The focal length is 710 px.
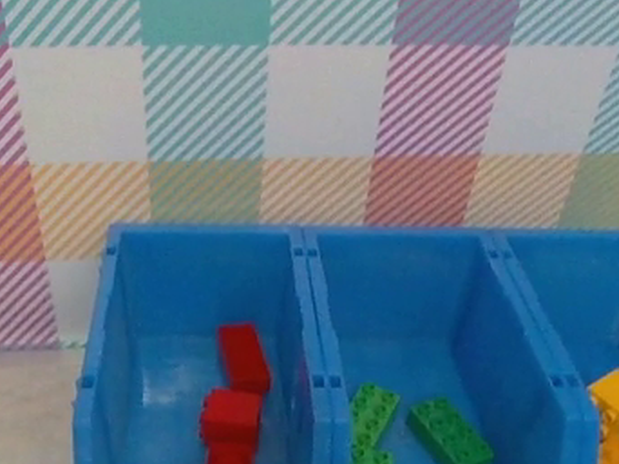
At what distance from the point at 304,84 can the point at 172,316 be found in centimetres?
22.0

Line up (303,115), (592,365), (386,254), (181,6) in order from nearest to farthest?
(181,6)
(303,115)
(386,254)
(592,365)

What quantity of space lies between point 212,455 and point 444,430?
0.174m

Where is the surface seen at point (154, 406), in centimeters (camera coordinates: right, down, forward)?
(-12.2, 13.7, 54.2)

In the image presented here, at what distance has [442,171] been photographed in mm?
593

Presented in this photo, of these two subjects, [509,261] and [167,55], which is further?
[509,261]

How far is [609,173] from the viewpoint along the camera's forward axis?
62.4cm

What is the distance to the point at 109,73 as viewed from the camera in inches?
19.52

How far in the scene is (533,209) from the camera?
632 millimetres

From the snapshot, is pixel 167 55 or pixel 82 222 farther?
pixel 82 222

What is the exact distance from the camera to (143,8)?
47.7 cm

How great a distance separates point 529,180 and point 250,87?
25.0 centimetres

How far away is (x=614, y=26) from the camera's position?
0.552m

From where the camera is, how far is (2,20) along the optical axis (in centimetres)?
46.3

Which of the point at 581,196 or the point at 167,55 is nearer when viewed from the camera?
the point at 167,55

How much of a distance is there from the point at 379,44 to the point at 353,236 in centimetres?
14.3

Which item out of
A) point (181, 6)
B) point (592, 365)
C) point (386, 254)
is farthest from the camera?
point (592, 365)

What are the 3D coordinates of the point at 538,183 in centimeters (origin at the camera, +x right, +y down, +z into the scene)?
(19.0, -3.9, 61.8)

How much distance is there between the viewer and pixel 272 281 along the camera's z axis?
22.96 inches

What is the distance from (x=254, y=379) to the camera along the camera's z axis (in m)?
0.546

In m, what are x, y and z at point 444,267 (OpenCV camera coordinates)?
(0.109, 0.030, 0.590)

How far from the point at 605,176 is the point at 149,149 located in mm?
379

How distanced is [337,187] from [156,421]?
0.234 meters
